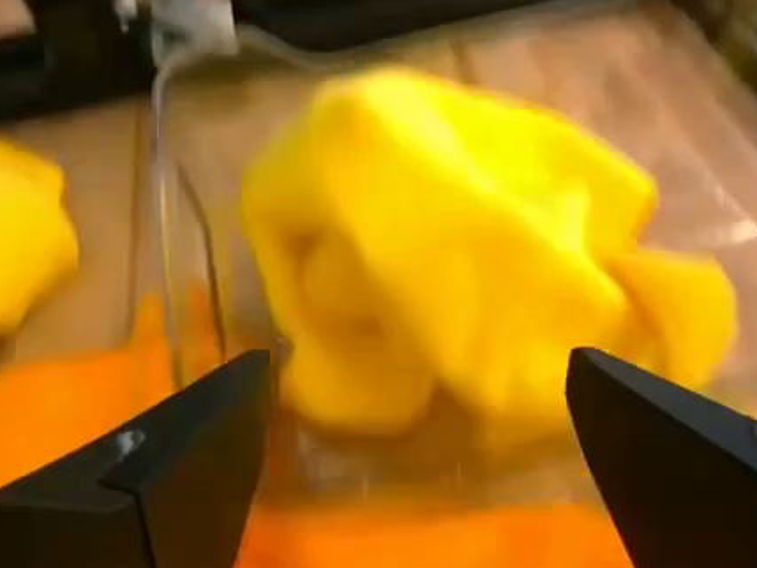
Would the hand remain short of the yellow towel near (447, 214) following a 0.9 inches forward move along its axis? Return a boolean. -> True
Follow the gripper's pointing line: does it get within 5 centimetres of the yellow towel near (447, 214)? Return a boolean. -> True
